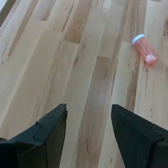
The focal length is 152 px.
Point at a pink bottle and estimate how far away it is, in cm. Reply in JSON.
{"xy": [145, 49], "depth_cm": 30.2}
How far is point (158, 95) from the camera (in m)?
0.279
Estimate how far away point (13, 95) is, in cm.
28.3
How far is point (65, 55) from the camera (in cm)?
31.4
